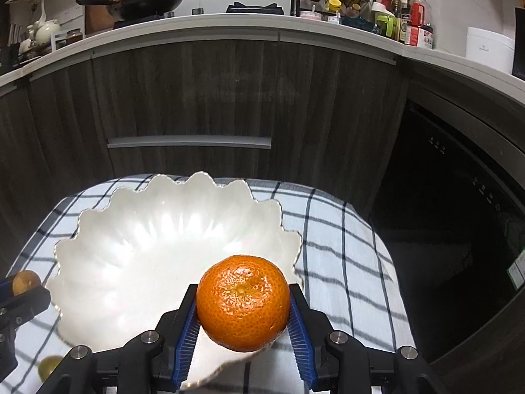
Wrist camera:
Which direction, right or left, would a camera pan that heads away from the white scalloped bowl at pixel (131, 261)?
Right.
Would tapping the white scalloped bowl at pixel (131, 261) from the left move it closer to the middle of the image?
Yes.
